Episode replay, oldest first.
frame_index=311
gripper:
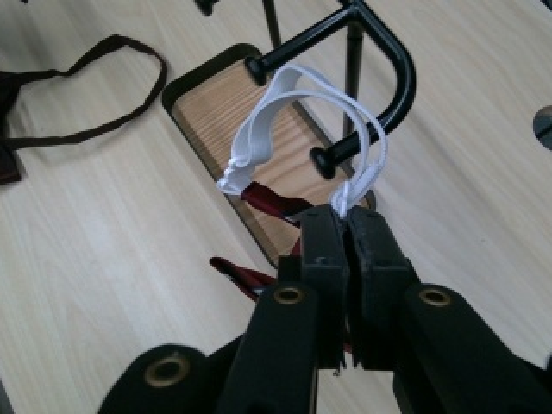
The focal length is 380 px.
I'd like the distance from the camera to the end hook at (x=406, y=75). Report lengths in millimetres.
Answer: 139 mm
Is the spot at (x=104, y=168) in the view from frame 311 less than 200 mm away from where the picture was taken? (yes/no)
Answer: no
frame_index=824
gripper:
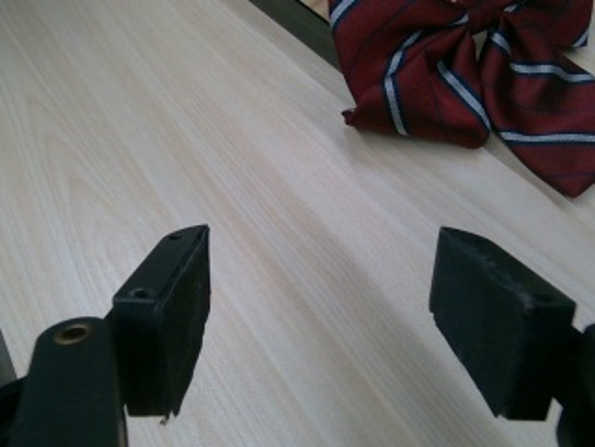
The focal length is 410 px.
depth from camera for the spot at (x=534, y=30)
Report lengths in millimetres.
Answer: 189 mm
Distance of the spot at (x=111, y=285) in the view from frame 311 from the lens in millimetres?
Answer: 325 mm
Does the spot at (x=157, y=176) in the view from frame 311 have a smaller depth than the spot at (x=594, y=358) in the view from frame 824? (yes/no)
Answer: no
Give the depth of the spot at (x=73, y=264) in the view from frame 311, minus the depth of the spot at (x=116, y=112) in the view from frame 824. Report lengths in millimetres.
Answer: 83 mm
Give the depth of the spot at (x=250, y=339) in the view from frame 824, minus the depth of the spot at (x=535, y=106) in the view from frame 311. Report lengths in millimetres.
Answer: -153 mm
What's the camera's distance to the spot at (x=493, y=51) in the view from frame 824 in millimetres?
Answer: 187 mm
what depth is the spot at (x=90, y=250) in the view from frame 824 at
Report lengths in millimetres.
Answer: 215 mm
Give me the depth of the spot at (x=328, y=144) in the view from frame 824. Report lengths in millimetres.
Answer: 215 mm
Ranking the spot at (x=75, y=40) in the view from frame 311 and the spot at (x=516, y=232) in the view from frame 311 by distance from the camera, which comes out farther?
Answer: the spot at (x=75, y=40) in the view from frame 311
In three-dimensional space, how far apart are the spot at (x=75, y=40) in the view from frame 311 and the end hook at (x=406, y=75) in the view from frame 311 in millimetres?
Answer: 380 mm
